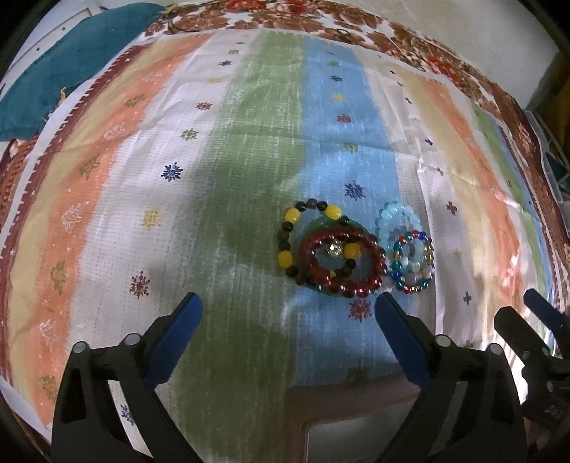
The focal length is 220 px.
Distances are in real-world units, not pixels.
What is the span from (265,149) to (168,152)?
0.108m

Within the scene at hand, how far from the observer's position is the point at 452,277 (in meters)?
0.191

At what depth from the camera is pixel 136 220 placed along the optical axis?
16.7 cm

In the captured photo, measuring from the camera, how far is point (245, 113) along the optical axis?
0.775 ft

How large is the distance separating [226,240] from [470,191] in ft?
1.127

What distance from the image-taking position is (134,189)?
177mm

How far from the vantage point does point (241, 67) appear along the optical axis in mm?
273

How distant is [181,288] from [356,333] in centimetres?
14.8

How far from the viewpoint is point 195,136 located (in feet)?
0.704

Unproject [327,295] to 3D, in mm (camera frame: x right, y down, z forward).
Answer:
(32, 49, 175)

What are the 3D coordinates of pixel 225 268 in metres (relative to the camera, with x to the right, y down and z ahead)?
(-0.050, 0.026, 0.168)

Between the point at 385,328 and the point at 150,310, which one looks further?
the point at 150,310

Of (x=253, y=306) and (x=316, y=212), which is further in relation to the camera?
(x=316, y=212)

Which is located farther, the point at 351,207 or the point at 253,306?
the point at 351,207

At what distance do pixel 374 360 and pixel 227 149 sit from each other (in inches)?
9.87

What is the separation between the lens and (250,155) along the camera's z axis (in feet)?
0.705

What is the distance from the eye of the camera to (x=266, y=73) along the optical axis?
0.273 m

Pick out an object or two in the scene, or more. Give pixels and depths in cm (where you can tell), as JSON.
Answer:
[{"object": "yellow-and-black bracelet", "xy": [286, 234]}, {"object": "pale blue bracelet", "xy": [397, 217]}, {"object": "teal cushion", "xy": [64, 64]}, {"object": "multicoloured bracelet", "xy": [413, 265]}, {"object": "dark red bracelet", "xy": [341, 263]}, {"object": "striped cloth", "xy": [249, 150], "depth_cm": 21.7}]
